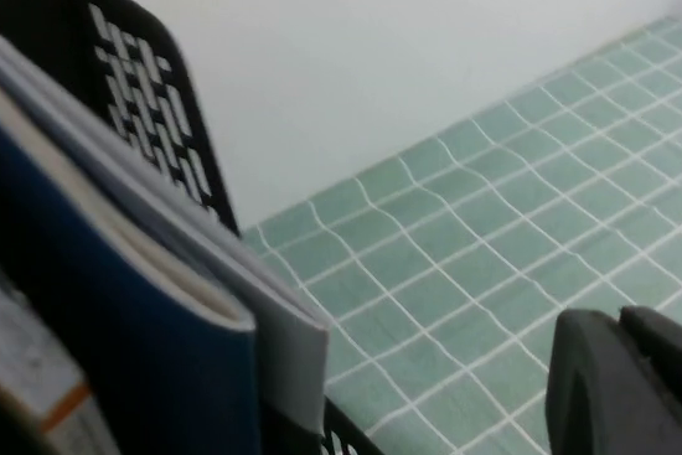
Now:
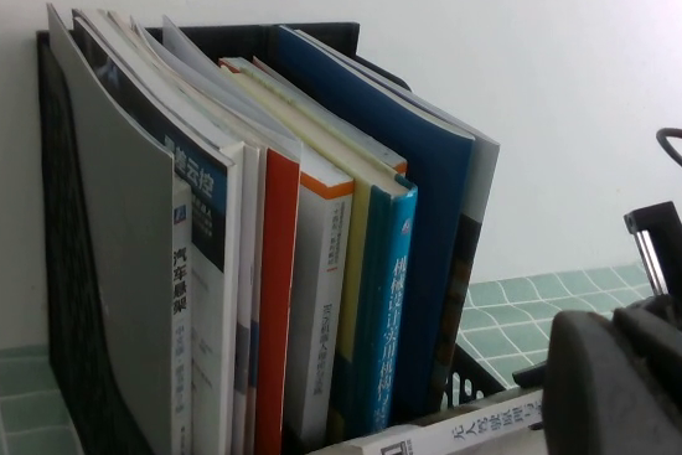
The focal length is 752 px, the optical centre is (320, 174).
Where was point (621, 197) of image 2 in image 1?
[544, 24]
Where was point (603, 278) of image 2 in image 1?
[528, 122]
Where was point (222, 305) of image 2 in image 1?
out of view
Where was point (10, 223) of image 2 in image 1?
out of view
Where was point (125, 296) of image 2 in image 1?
out of view
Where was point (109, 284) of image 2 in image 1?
out of view
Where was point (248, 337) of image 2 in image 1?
out of view
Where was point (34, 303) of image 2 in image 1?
out of view
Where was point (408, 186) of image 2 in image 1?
out of view
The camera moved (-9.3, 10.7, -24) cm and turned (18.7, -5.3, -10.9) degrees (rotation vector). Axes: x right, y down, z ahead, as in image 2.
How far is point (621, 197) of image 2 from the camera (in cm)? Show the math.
Match in image 1: (544, 24)
Lens distortion: small
Without the rotation = (544, 24) rotated by (-18.7, 5.3, 10.9) degrees = (623, 323)
Parallax in y = 323 - 197 = 126 px
Pixels from centre = 323 - 174 = 149 px
Depth = (focal length * move down - pixels from centre * move ahead) / parallax = (752 * 10.7 - 149 * (-24)) / 126 = (8046.4 - (-3576)) / 126 = 11622.4 / 126 = 92.2 cm
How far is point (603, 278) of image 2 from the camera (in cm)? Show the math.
Match in image 1: (528, 122)
Lens distortion: small
Without the rotation = (528, 122) rotated by (-18.7, 5.3, 10.9) degrees = (598, 424)
Parallax in y = 424 - 278 = 146 px
Pixels from centre = 424 - 174 = 250 px
Depth = (focal length * move down - pixels from centre * move ahead) / parallax = (752 * 10.7 - 250 * (-24)) / 146 = (8046.4 - (-6000)) / 146 = 14046.4 / 146 = 96.2 cm
